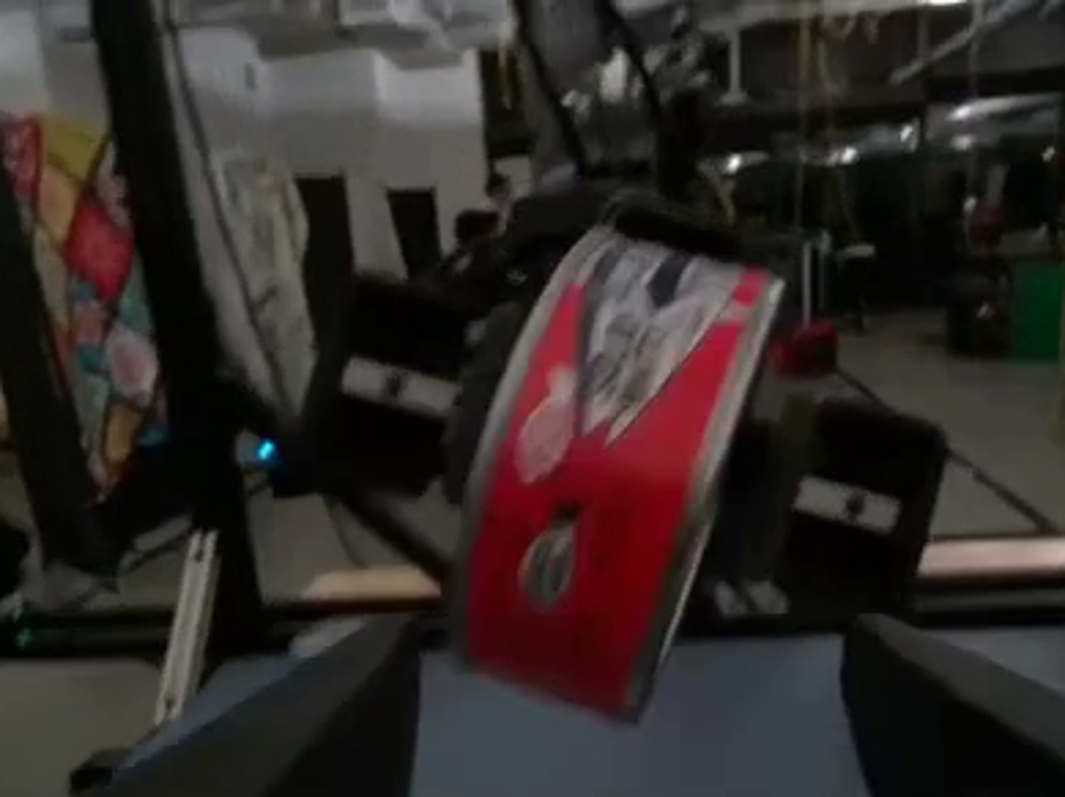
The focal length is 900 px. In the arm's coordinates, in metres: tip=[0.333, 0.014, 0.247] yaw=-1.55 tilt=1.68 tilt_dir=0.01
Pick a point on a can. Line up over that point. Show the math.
Can: pixel (606, 469)
Going straight down, the gripper lands: below the picture
Offset right in the picture ≈ -0.002 m
Offset up in the picture ≈ 0.017 m
Picture right, in the arm's axes = (cos(yaw), sin(yaw)) = (cos(-1.55), sin(-1.55)) = (0.021, -1.000)
Picture up, in the arm's axes = (-sin(yaw), cos(yaw)) = (1.000, 0.021)
Move = offset right · picture right + offset up · picture up = -0.002 · (0.021, -1.000) + 0.017 · (1.000, 0.021) = (0.017, 0.002) m
Target = tip + move = (0.333, 0.014) + (0.017, 0.002) = (0.350, 0.016) m
Length of the move = √(0.017² + 0.002²) = 0.017 m
Already lined up (within 0.02 m)? 0.017 < 0.02, so yes
